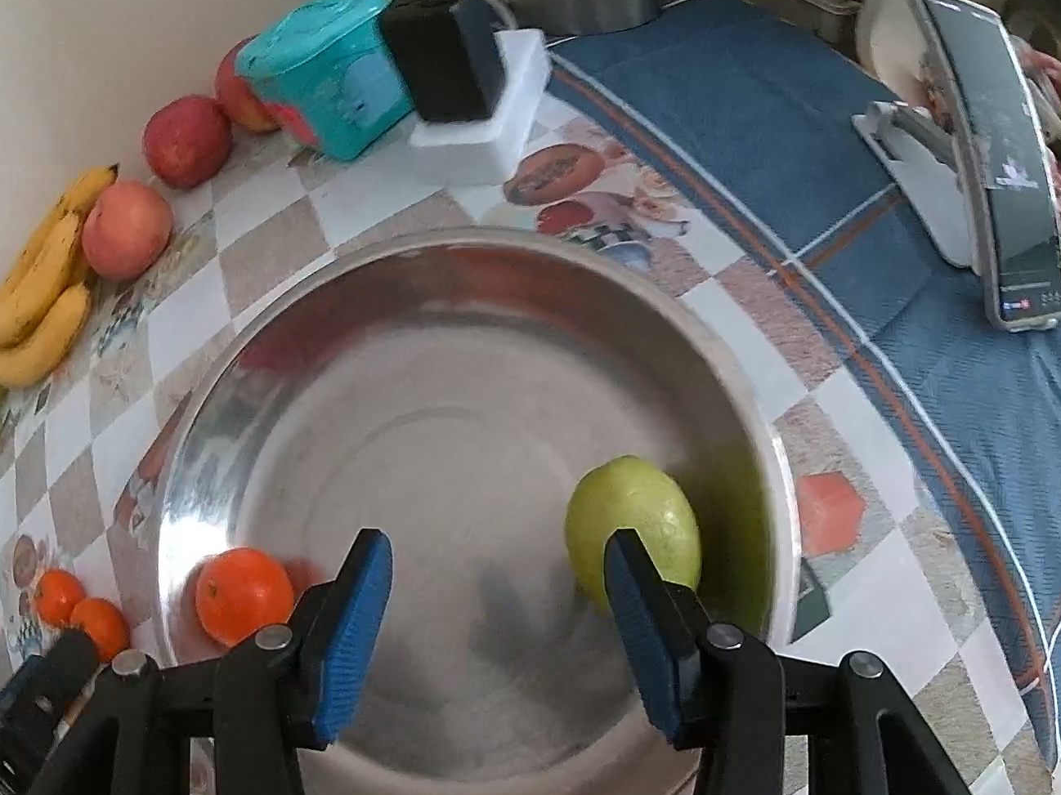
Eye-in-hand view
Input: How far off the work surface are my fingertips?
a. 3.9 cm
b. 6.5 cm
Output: a
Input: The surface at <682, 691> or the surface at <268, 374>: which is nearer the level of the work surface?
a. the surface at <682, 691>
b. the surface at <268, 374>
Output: b
